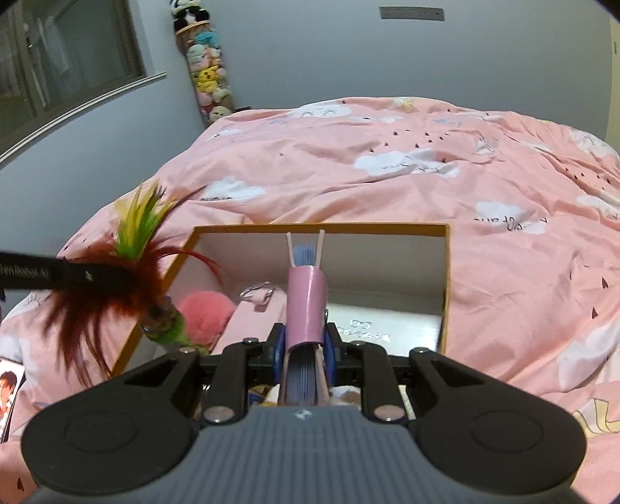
Input: Need the closer of the feather toy near [136, 268] and pixel [378, 367] to the camera. Tell me briefly.
Output: Pixel [378, 367] is closest.
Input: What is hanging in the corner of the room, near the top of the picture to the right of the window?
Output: It is a tall hanging holder filled with plush toys, with a panda at the top.
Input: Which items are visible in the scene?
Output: Bedding, an open box, a gripper, feathers, a pom-pom, plush toys, a window
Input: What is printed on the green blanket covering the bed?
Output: The blanket is pink rather than green, and it is printed with white clouds.
Input: Figure out the depth difference between pixel [108, 164] and the closer pink booklet near [308, 302]
Tell me briefly.
Output: Looks like 121.7 cm.
Input: What is the depth value of pixel [164, 135]? Tell me briefly.
Output: 173.0 cm or so.
Input: What's the length of the vector from the pink booklet near [308, 302] to the feather toy near [136, 268]? Tell me briefly.
Output: That's roughly 14.2 cm.
